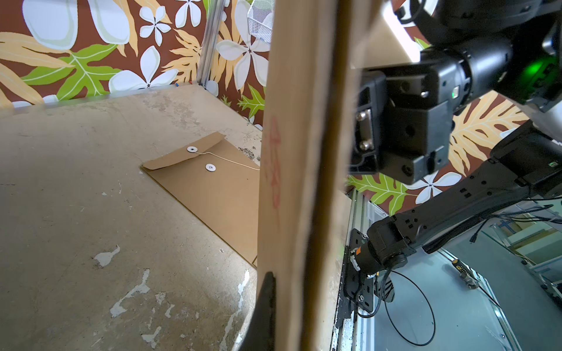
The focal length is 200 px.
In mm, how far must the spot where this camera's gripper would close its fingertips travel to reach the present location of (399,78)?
131

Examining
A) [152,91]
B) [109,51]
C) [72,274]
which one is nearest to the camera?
[72,274]

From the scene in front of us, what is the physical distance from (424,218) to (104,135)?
2.225 ft

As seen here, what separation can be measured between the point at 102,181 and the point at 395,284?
69.8cm

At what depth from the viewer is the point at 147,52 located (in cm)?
56.5

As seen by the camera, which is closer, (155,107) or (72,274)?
(72,274)

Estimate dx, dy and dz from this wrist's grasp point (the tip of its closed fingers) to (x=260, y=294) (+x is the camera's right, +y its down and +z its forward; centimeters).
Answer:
(-0.8, -0.5, -1.6)

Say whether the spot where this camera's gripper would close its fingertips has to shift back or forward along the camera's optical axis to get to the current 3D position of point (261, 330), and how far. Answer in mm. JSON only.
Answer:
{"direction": "back", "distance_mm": 34}

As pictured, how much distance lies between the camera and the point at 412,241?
0.387 meters

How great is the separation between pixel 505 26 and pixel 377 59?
0.267 ft

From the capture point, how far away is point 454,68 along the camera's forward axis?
0.103m

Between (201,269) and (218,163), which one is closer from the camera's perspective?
(201,269)

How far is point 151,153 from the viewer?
0.444m

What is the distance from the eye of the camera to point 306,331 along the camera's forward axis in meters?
0.063

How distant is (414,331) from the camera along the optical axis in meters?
0.447

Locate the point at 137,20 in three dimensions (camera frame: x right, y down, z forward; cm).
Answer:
(-35.8, -35.9, 49.6)

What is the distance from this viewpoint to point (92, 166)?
1.203 ft

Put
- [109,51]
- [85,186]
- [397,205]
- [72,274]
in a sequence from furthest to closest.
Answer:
[397,205] → [109,51] → [85,186] → [72,274]

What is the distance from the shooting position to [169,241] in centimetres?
34.2

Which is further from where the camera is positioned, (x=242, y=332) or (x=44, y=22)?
(x=44, y=22)

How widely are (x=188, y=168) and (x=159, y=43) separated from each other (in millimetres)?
393

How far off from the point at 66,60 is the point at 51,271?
41.7 cm

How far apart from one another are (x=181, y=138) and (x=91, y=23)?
278 mm

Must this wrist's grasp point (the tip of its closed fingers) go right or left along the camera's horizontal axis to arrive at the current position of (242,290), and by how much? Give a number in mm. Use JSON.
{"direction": "left", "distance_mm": 64}

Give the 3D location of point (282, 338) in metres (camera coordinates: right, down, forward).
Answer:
(0.001, 0.051, 0.064)

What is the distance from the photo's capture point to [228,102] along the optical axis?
0.827 metres

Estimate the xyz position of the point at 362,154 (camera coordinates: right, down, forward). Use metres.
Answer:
(0.060, -0.013, 0.141)
